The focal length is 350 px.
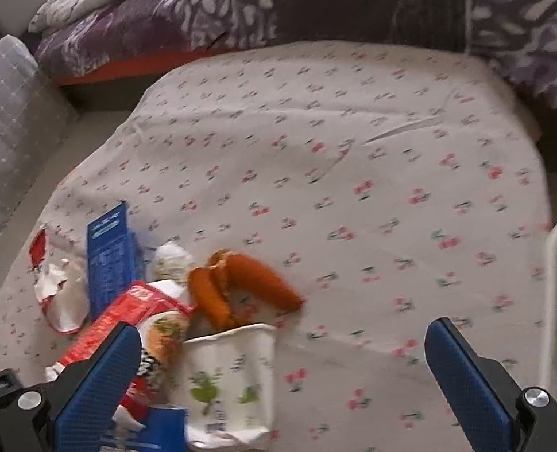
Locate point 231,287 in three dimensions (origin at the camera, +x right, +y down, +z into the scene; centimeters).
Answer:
(-3.7, 4.8, 27.3)

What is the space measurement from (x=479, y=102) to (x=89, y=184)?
469mm

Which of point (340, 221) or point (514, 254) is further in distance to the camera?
point (340, 221)

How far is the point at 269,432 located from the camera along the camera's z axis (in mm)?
179

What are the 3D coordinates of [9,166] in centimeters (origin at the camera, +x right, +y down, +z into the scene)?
(-104.2, -23.3, 106.7)

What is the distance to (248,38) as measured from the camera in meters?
0.523

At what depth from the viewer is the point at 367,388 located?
20.0cm

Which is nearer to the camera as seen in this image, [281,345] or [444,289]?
[444,289]

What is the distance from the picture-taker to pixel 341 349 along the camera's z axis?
8.62 inches

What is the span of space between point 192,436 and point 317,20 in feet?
1.621

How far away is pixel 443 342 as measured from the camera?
0.095m

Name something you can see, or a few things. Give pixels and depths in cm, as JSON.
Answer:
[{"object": "blue flat pack", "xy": [147, 450], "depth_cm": 18.1}, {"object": "torn red packet", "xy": [53, 283], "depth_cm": 29.4}, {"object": "red bag", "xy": [135, 304], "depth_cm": 21.2}, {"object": "blue box", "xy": [109, 249], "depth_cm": 29.6}, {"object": "white floral wrapper", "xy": [233, 381], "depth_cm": 20.5}]

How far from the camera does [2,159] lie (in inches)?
40.71

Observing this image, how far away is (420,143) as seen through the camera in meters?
0.276

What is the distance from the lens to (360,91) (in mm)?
333

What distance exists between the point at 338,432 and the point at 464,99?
298 millimetres

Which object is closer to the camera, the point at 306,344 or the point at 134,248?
the point at 306,344

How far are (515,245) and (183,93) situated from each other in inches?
17.47
